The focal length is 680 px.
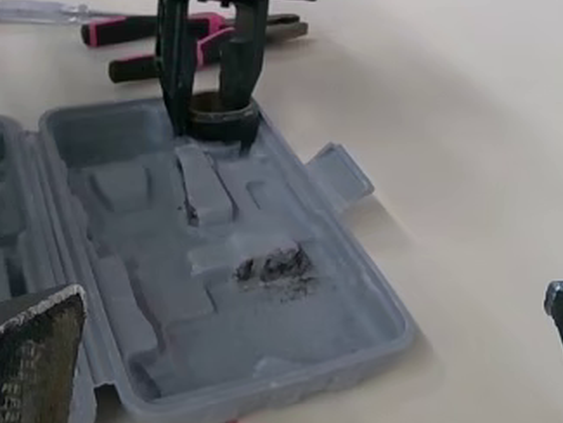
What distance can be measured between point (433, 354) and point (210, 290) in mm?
100

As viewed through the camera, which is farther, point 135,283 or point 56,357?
point 135,283

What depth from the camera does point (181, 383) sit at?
0.802ft

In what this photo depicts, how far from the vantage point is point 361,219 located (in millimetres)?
359

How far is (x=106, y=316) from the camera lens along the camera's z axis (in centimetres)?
25.4

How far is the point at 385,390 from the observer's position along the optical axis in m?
0.272

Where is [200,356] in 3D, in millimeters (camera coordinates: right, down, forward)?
(-31, 55, 257)

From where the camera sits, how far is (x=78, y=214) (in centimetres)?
30.5

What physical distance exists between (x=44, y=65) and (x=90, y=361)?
0.843 ft

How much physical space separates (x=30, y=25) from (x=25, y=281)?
266 mm

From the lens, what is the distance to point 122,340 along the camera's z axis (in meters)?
0.249

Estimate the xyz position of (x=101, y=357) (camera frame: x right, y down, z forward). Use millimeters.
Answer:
(-65, 53, 241)

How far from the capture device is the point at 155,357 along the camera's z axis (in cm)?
24.8

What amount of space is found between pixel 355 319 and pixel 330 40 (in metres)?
0.288

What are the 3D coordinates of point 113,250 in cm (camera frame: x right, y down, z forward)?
(-7.3, 1.7, 29.4)

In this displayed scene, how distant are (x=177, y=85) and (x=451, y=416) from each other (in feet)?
0.675

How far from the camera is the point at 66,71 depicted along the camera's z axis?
1.416 ft

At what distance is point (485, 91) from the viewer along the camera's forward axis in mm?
495

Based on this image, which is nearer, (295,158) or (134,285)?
(134,285)

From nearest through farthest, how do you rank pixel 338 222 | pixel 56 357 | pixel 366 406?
1. pixel 56 357
2. pixel 366 406
3. pixel 338 222

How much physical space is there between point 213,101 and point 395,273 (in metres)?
0.134

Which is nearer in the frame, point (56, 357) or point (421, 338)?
point (56, 357)

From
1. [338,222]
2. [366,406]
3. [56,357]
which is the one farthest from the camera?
[338,222]
